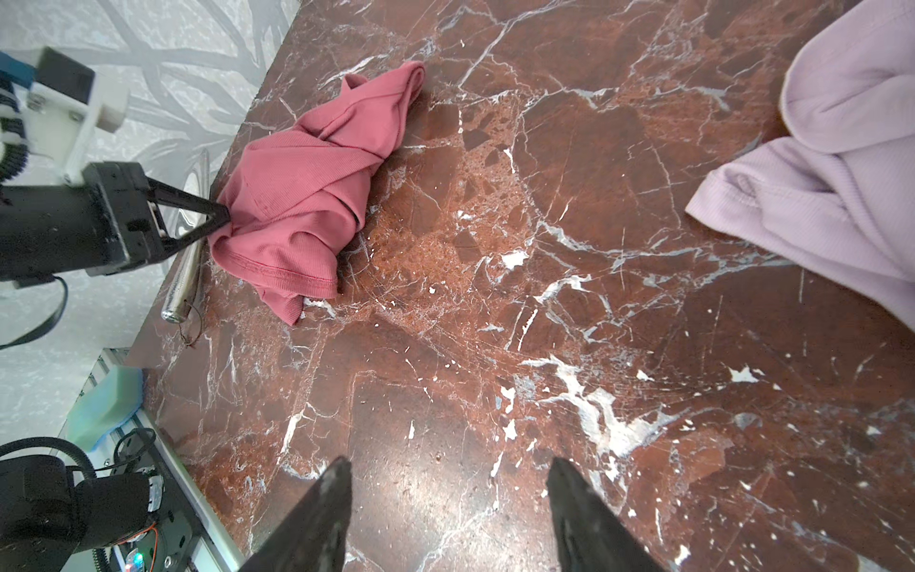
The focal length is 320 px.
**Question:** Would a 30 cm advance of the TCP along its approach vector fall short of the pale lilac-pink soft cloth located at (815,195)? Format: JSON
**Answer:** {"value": false}

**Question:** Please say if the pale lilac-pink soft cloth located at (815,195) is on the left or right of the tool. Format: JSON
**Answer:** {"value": "right"}

